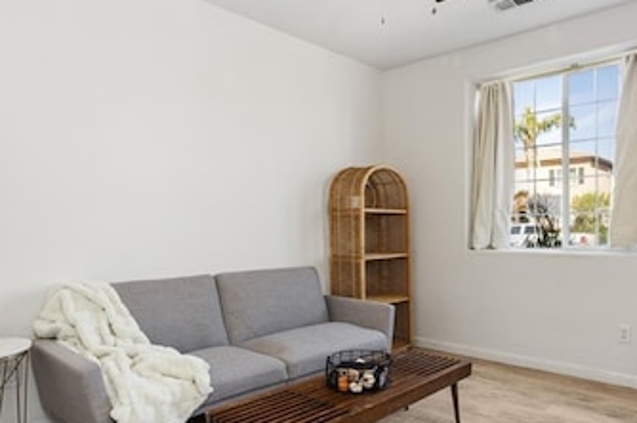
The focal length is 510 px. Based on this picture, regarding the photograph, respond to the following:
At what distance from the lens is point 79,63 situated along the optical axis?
314 centimetres

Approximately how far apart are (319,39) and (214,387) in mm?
2936

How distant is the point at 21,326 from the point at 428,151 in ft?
10.9

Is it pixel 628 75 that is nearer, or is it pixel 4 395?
pixel 4 395

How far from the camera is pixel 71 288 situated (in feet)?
9.43

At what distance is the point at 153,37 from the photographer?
11.3ft

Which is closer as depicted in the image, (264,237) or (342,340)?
(342,340)

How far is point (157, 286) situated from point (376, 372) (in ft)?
5.07

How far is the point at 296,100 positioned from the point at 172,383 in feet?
8.40

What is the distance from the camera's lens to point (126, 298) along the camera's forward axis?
3078 mm

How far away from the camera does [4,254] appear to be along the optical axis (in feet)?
9.34

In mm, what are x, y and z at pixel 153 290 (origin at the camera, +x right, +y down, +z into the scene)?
(-975, 487, 3197)

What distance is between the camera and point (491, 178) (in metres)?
4.21

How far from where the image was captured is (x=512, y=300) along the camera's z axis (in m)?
3.96

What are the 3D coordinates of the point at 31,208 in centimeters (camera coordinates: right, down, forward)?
(-152, -1, 294)

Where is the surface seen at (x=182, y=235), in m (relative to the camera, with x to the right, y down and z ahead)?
(-0.89, 0.17, 3.56)

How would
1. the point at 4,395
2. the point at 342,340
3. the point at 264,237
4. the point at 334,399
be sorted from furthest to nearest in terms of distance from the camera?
the point at 264,237 → the point at 342,340 → the point at 4,395 → the point at 334,399

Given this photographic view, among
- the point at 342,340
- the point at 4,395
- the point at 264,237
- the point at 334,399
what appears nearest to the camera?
the point at 334,399

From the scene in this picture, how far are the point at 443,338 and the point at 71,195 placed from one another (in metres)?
3.14

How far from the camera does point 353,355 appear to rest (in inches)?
99.5

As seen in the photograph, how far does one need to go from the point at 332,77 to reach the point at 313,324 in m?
2.21

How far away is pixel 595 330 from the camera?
136 inches

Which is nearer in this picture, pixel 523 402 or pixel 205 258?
pixel 523 402
